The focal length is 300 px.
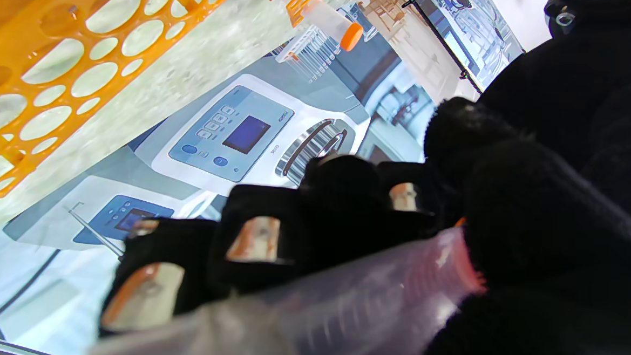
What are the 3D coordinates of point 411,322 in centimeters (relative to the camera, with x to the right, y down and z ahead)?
(2.2, 3.3, 6.7)

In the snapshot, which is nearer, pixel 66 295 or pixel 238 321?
pixel 238 321

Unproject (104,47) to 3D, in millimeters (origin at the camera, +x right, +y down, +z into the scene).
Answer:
(-110, -68, 154)

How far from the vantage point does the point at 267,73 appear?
0.907 meters

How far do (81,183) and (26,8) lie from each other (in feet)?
1.722

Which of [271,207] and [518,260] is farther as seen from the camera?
[271,207]

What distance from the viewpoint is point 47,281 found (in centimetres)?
45.1

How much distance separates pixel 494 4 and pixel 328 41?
2246 mm

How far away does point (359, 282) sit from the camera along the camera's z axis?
0.068 metres

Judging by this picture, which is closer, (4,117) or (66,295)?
(4,117)

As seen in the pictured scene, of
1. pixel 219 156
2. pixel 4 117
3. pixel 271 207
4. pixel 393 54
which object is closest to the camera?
pixel 271 207

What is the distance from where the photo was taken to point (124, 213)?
541mm

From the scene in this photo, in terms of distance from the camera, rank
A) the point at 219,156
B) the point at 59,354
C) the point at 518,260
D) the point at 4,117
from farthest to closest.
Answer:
the point at 219,156, the point at 59,354, the point at 4,117, the point at 518,260

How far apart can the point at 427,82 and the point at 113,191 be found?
93.81 inches

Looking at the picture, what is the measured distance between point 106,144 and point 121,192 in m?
0.186

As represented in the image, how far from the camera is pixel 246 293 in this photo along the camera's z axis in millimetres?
66

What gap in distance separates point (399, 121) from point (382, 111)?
0.321 ft

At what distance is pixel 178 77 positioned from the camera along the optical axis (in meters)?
0.406

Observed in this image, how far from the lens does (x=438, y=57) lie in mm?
2646

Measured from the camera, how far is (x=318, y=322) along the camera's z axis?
0.063m

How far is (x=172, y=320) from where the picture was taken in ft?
0.201

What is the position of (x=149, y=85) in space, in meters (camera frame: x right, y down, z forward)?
(-0.201, -0.111, 0.356)

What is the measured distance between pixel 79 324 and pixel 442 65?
9.576 feet
